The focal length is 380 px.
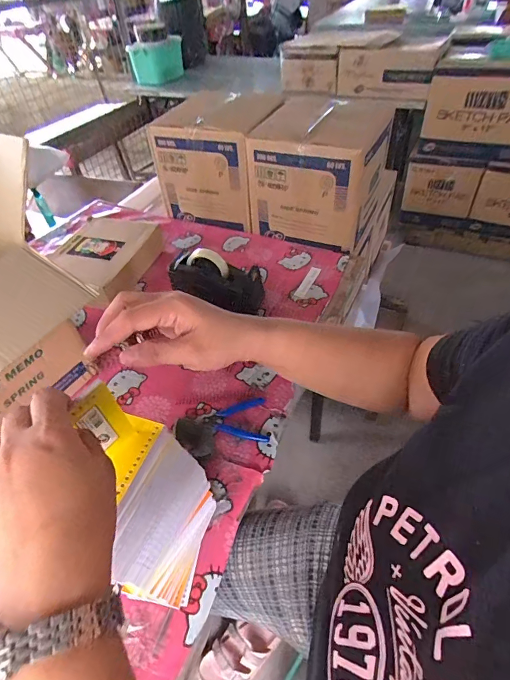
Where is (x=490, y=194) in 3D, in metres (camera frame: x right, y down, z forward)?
(1.153, -0.710, 1.880)

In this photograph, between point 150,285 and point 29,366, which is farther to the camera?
point 150,285

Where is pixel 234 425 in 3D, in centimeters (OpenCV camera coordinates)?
(-3.5, 14.7, 65.6)

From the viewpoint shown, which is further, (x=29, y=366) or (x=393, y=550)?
(x=29, y=366)

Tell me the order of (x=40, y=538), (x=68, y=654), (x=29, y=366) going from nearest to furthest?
(x=68, y=654) → (x=40, y=538) → (x=29, y=366)

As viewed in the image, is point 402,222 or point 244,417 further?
point 402,222

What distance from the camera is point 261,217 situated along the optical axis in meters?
1.028

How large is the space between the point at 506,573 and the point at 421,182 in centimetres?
211.0

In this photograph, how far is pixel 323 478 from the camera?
1.349 metres

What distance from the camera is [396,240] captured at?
215.1 centimetres

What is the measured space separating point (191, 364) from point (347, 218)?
75.8 cm

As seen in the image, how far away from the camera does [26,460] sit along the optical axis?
0.216 metres

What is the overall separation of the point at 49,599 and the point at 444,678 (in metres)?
0.199

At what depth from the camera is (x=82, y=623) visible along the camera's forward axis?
18.0 centimetres

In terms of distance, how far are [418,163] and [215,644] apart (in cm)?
208.5

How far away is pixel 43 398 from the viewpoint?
0.247m

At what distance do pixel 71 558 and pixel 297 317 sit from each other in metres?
0.709

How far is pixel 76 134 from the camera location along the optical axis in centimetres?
236.6

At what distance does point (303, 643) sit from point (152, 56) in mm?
2594

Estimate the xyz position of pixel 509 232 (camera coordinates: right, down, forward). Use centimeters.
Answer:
(128.4, -54.1, 193.9)

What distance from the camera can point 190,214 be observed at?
3.640 feet

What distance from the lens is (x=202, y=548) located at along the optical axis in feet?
1.748

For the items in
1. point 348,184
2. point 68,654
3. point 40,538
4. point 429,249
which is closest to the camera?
point 68,654
